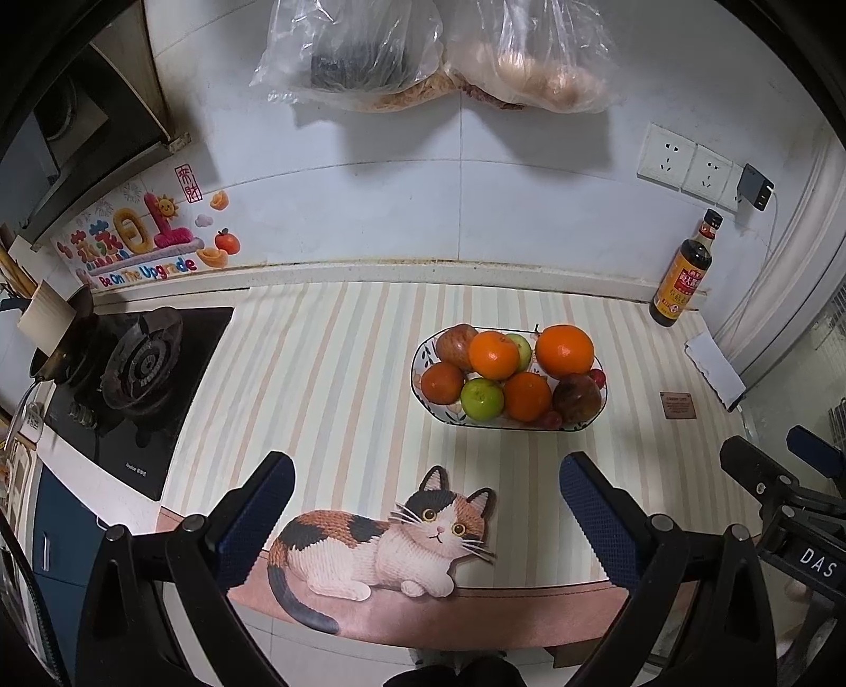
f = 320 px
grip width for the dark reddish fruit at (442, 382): 51 mm
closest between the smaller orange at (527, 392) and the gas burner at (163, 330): the smaller orange
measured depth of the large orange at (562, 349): 393 mm
